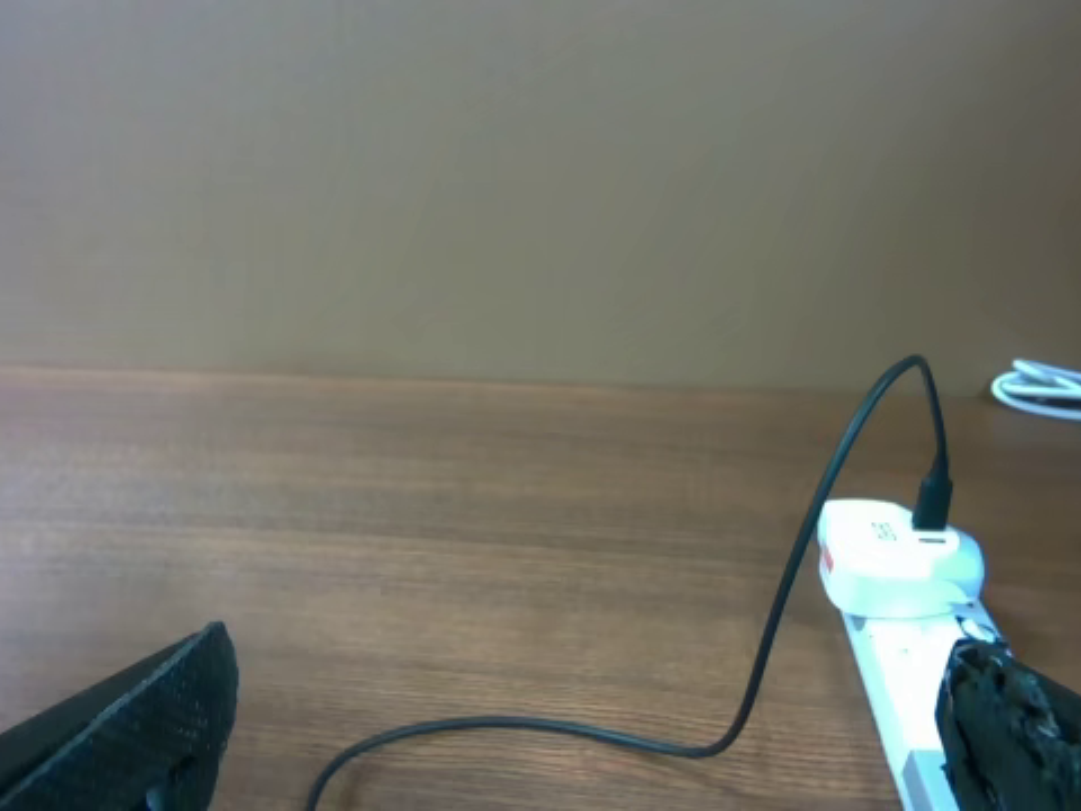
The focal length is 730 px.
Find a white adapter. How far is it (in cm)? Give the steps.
Position in the image: (899, 571)
Endpoints: (858, 667), (989, 620)
Apparent span = √((989 − 858)² + (667 − 620)²) = 139 px
Physical span ≈ 6.5 cm
Depth = focal length × physical span ÷ apparent span = 730 × 6.5 ÷ 139 = 34.1 cm
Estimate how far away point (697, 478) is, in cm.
50.2
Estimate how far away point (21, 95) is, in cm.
56.7
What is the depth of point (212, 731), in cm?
8.9
